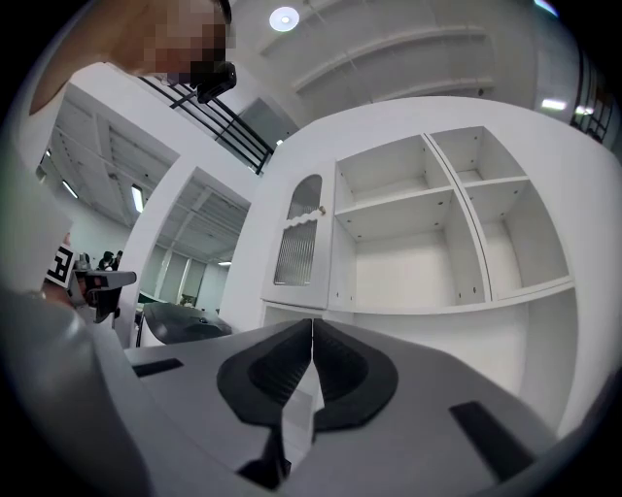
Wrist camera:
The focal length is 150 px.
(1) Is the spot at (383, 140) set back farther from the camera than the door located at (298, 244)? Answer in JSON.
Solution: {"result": true}
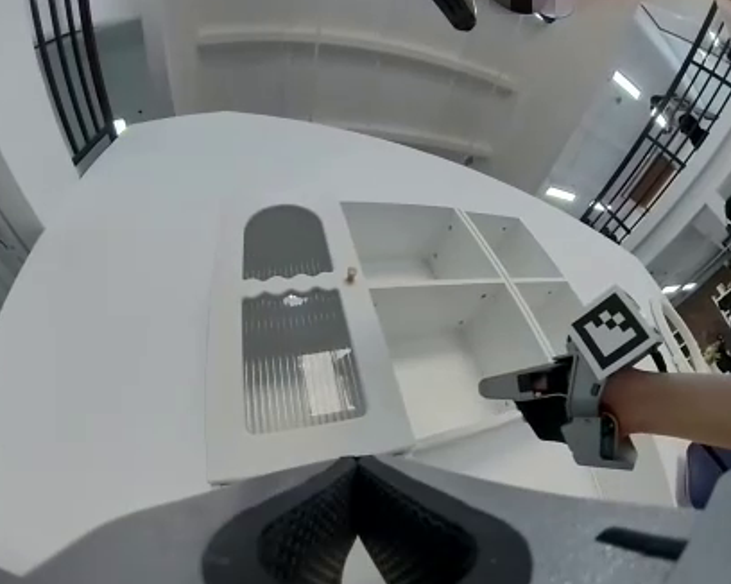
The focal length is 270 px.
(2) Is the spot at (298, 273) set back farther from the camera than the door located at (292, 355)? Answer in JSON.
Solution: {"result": true}
